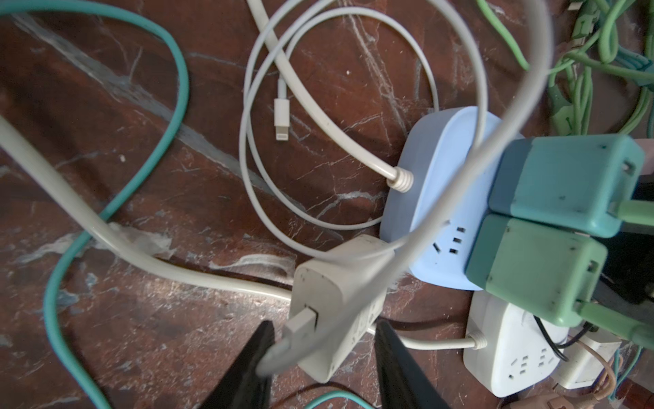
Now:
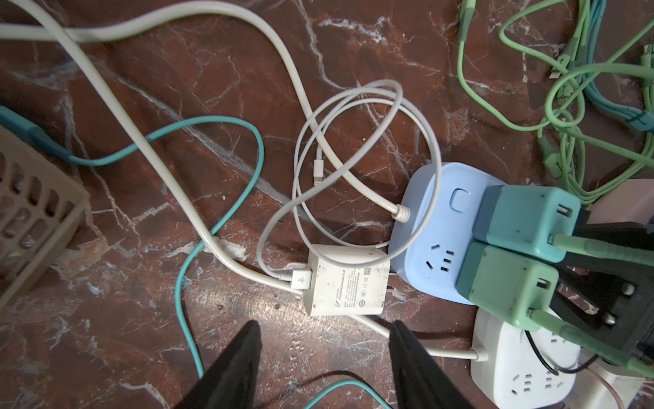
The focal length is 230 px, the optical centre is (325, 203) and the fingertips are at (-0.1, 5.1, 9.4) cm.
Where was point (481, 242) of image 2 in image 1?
[500, 214]
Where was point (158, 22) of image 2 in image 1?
out of view
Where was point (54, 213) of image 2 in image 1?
out of view
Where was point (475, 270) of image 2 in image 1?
[494, 251]
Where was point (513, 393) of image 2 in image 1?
[510, 378]
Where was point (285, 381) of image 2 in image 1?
out of view
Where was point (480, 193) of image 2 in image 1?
[500, 150]
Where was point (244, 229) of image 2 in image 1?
[164, 209]
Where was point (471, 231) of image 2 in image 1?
[486, 200]
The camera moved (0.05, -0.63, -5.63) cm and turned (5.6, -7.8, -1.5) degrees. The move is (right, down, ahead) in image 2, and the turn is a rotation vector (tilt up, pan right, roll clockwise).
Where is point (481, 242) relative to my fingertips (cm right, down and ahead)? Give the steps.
In image 1: (500, 214)
Lens distortion: small
With the camera's turn undone = (500, 214) rotated by (-5.6, 7.8, 1.5) degrees = (557, 245)
Disparity in x = 557 - 481 = 76 px
Pixels from centre = 557 - 325 = 232 px
Depth = (focal length * move right - pixels from centre * move ahead) / disparity = (230 * 0.05 - 232 * (-5.63)) / 76 = (11.5 - (-1306.16)) / 76 = 1317.66 / 76 = 17.3 cm
Right of the camera: about 11.7 cm
Down from the camera: about 2.7 cm
From the fingertips = (right, down, depth) - fingertips = (11.7, 2.7, 17.3) - (-0.1, 5.1, 9.4) = (11.8, -2.4, 7.9) cm
Between the fingers? no
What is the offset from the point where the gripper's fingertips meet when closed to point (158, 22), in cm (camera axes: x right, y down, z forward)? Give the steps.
In image 1: out of view, so can't triangulate
Depth by eye: about 15.1 cm
Right of the camera: about -11.0 cm
Down from the camera: about -11.2 cm
From the fingertips = (right, down, depth) - fingertips = (-11.0, -11.2, 15.1) - (-0.1, 5.1, 9.4) = (-10.9, -16.3, 5.7) cm
Between the fingers? no
